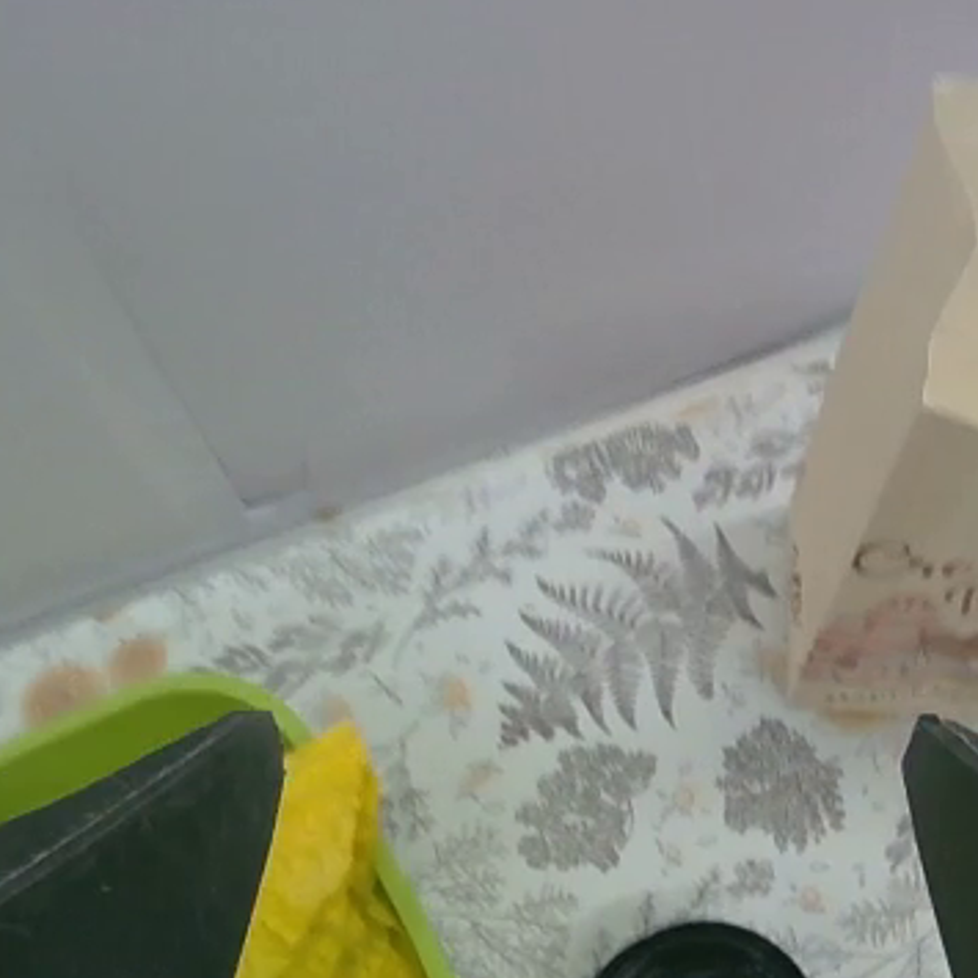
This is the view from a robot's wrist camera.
Q: hmm, the green bowl at pixel (130, 725)... left of my hand or right?
A) left
B) right
A: A) left
Q: I want to know how far the green bowl at pixel (130, 725) is from the camera.
A) 862mm
B) 450mm
A: B) 450mm
